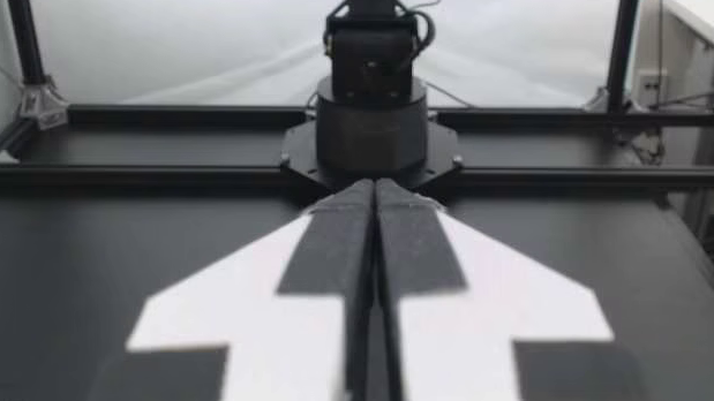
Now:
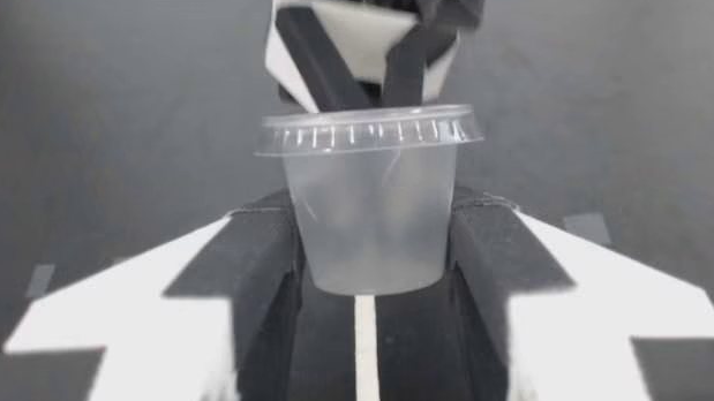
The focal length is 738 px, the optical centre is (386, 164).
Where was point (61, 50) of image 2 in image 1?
[157, 260]
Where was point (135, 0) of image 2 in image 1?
[211, 231]
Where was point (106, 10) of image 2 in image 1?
[190, 236]
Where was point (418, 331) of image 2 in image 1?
out of view
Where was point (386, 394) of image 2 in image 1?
out of view
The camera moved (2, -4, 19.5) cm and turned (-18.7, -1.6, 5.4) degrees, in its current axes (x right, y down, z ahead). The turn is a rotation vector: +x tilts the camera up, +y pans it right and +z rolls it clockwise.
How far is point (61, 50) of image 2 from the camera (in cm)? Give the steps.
Match in image 1: (157, 260)
Lens distortion: small
Without the rotation = (157, 260) rotated by (18.7, 1.6, -5.4) degrees = (177, 38)
Disparity in x = 177 − 61 = 116 px
Pixels from centre = 177 − 386 = -209 px
Depth = (focal length × move right − pixels from centre × move ahead) / disparity = (738 × 2 − (-209) × 19.5) / 116 = (1476 − (-4075.5)) / 116 = 5551.5 / 116 = 47.9 cm
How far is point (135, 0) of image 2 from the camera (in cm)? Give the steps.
Match in image 1: (211, 231)
Lens distortion: small
Without the rotation = (211, 231) rotated by (18.7, 1.6, -5.4) degrees = (225, 3)
Disparity in x = 225 − 135 = 90 px
Pixels from centre = 225 − 386 = -161 px
Depth = (focal length × move right − pixels from centre × move ahead) / disparity = (738 × 2 − (-161) × 19.5) / 90 = (1476 − (-3139.5)) / 90 = 4615.5 / 90 = 51.3 cm
